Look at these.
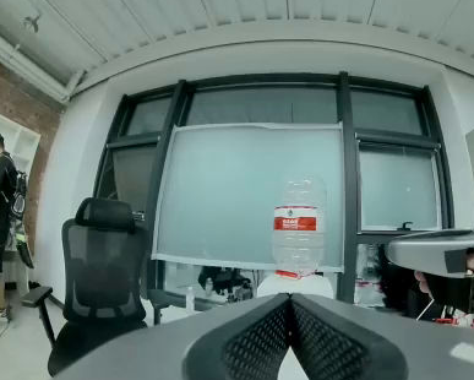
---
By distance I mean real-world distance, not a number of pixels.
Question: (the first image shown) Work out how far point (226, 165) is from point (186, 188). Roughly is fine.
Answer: 0.4 meters.

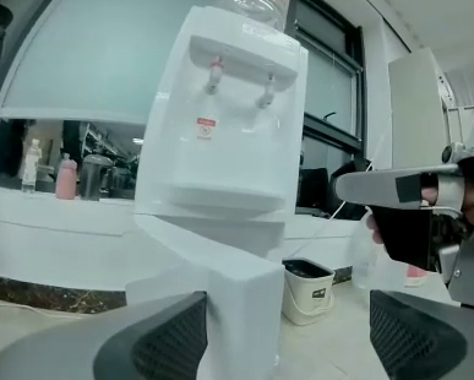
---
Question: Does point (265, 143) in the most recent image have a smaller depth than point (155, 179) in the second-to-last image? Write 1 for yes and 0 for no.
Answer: 1

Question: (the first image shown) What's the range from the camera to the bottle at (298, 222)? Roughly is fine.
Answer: 0.7 meters.

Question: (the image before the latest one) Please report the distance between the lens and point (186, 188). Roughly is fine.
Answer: 1.7 meters.

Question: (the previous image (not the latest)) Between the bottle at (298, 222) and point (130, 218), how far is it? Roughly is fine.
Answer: 1.0 meters.

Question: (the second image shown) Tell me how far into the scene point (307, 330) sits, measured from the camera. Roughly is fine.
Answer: 0.5 meters.

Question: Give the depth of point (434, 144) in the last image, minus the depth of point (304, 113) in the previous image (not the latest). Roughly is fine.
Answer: -0.8 meters.

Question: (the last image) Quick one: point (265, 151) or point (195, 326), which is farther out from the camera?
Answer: Point (265, 151).

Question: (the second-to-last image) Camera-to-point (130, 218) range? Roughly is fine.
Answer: 1.1 meters.

